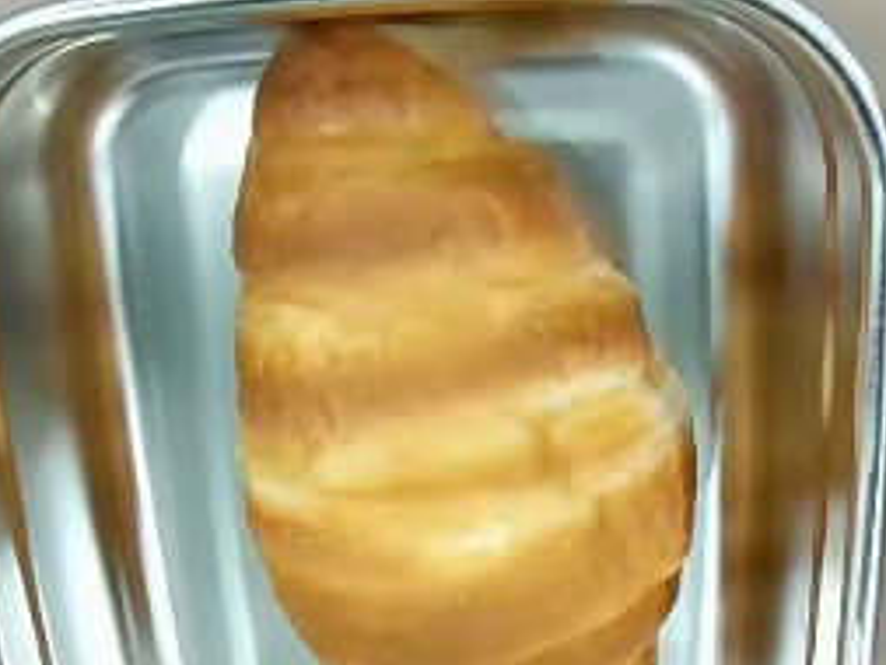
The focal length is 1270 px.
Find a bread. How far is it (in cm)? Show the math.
Position in the image: (460, 488)
Opposite edges: (239, 449), (691, 449)
Span in the image = 691 - 239 = 452 px
Real span ~ 6.6 cm
Depth = focal length * real span / span in the image = 1270 * 6.6 / 452 = 18.5 cm
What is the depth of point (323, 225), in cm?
17.1
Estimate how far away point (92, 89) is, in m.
0.189
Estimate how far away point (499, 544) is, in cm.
17.1
